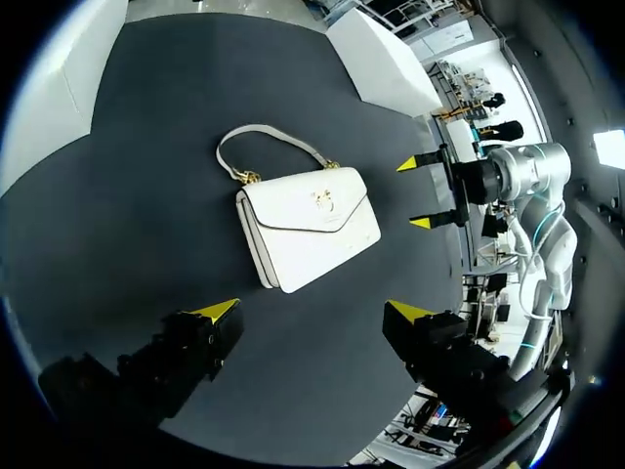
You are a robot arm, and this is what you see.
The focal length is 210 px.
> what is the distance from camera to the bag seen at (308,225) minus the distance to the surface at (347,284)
-0.111 m.
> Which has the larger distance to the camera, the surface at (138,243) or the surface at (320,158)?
The surface at (320,158).
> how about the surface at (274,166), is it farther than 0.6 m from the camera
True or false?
False.
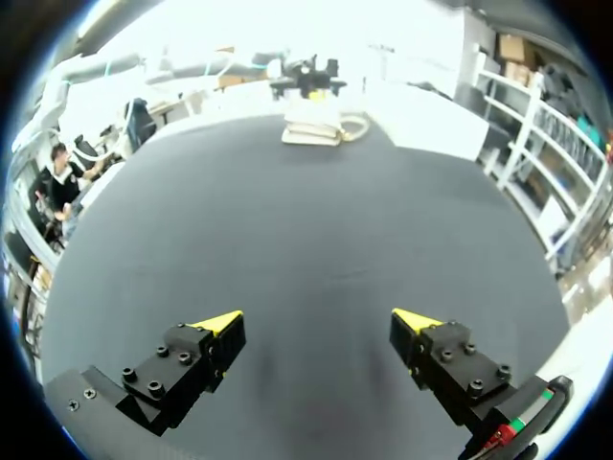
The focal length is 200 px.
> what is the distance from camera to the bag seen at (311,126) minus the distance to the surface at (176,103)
-1.203 m.
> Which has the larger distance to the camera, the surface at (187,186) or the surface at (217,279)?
The surface at (187,186).
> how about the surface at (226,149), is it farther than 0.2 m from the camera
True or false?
True.
